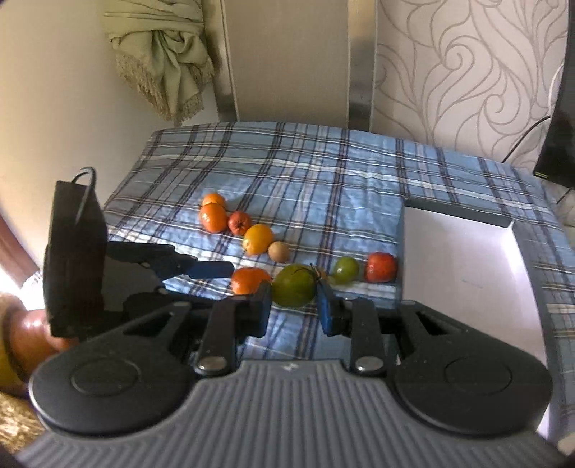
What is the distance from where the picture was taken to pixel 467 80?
45.5 centimetres

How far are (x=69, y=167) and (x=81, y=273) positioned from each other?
0.517 m

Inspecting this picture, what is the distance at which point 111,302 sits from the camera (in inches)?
5.18

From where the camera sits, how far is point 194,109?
1.905 feet

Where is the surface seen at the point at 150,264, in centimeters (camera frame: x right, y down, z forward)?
(-12.2, 3.7, 20.5)

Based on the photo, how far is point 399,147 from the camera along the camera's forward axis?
467mm

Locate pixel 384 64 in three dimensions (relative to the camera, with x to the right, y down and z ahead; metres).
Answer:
(0.211, -0.356, 0.506)

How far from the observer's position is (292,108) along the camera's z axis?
59.9 cm

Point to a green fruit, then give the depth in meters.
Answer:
(294,285), 0.137 meters

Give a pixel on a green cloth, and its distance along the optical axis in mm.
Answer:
(162, 58), 451 mm

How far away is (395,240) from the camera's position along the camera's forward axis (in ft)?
1.030

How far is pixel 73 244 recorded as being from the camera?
0.333 feet

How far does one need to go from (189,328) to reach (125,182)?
52.5 cm

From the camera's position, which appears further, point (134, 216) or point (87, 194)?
point (134, 216)

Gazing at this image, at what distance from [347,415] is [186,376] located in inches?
1.37

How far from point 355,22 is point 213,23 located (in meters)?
0.325

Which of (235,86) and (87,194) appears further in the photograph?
(235,86)

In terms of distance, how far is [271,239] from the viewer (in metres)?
0.306

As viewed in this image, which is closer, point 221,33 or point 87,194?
point 87,194
